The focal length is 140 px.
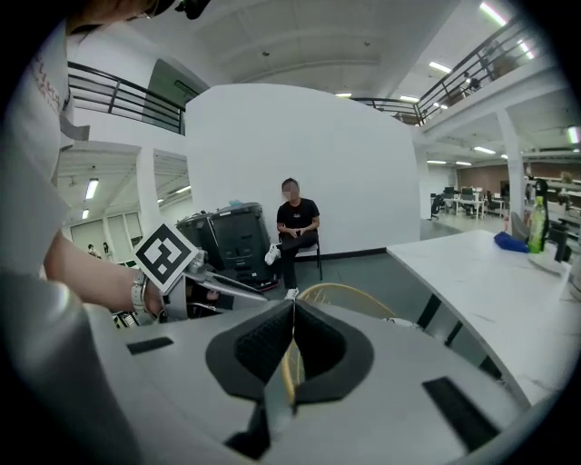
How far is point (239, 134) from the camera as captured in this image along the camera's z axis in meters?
1.901

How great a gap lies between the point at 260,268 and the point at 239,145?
76.89 inches

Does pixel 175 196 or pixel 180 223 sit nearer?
pixel 180 223

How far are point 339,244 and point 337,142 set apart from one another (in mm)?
1572

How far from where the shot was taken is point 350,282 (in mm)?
1486

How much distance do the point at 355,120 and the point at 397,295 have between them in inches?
93.62

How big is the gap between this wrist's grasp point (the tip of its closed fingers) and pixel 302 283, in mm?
1653

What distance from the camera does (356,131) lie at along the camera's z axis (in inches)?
65.59

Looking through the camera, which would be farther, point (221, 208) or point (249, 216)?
point (221, 208)

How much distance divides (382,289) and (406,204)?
1458mm

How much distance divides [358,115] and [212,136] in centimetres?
245.9

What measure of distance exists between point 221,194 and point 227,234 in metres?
1.117

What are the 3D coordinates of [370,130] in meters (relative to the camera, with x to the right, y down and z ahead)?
(1.178, -1.553, 1.627)

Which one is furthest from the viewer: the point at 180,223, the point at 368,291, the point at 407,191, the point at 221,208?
the point at 221,208

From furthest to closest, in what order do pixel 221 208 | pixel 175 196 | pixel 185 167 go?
pixel 175 196
pixel 185 167
pixel 221 208

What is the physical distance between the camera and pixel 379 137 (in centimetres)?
163.6

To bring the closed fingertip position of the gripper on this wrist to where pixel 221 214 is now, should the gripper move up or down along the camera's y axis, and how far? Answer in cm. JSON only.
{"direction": "up", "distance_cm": 24.5}

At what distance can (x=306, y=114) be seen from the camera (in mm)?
1696

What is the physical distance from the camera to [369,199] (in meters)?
1.884

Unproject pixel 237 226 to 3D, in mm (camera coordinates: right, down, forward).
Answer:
(-611, -68, 1444)

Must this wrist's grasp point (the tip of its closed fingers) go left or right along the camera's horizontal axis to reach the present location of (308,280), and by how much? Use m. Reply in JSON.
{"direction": "right", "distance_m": 0.202}

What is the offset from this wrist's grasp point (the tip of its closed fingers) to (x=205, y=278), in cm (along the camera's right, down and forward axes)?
(-10.7, 0.6, 5.0)

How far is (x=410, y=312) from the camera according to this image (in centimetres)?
84.6

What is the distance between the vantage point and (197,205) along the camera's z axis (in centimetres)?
232.0

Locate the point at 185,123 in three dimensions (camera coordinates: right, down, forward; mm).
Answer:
(-2265, -2318, 1978)

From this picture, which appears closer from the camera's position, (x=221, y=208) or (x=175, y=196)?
(x=221, y=208)

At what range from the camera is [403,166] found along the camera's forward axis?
5.506 ft
